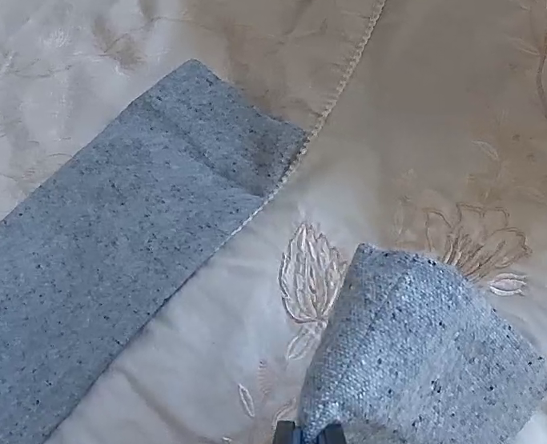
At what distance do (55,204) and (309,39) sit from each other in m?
0.205

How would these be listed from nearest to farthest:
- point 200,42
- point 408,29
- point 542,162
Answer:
1. point 542,162
2. point 408,29
3. point 200,42

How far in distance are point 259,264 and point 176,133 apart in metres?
0.123

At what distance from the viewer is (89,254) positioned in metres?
0.371

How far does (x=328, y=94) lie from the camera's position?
362 millimetres

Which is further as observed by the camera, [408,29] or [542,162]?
[408,29]

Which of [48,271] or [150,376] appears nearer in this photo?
[150,376]

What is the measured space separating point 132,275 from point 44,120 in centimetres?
18.0

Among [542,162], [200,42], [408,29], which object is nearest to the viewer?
[542,162]

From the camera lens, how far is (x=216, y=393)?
0.299 m

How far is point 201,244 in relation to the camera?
348mm

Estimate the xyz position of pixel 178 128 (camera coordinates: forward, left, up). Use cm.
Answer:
(40.0, 6.4, 6.4)

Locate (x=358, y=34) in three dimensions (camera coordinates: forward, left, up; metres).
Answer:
(0.353, -0.050, 0.116)

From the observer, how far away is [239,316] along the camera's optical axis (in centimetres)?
31.8

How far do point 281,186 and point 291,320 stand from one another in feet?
0.274

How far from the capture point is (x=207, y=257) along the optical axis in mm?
343

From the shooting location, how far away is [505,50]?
28.2 centimetres

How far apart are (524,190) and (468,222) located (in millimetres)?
34

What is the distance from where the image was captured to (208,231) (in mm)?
351

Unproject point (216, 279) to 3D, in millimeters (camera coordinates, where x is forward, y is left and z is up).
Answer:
(333, 32, -32)

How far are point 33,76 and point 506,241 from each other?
1.300ft

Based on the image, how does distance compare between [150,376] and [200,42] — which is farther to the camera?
[200,42]

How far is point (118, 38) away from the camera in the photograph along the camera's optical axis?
1.500 ft
